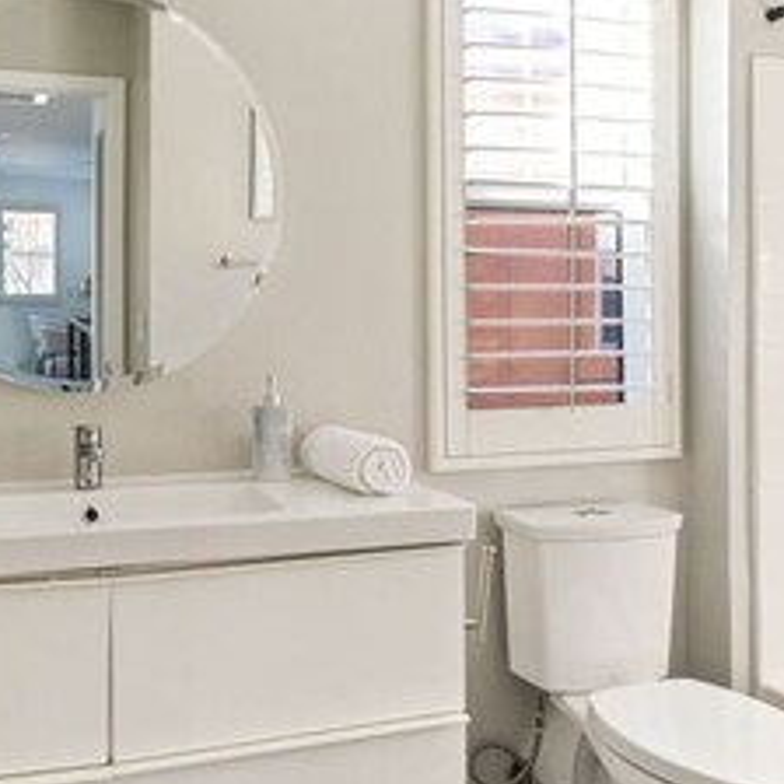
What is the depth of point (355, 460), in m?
1.821
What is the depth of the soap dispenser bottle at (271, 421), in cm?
199.6
